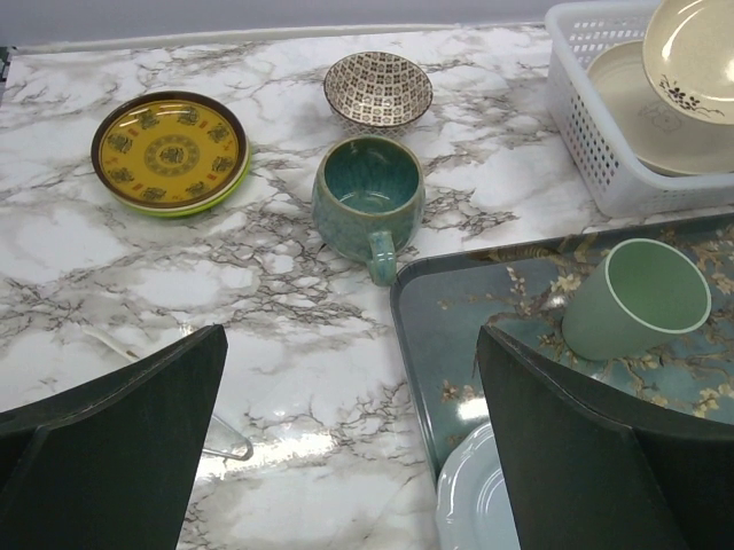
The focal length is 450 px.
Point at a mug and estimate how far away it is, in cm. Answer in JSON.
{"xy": [383, 217], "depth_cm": 37.3}
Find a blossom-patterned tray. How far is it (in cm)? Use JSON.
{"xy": [516, 289], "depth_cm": 44.0}
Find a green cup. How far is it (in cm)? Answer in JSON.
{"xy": [646, 297], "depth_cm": 37.5}
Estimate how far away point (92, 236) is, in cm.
43.9
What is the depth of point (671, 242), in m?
0.48
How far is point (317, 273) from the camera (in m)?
0.44
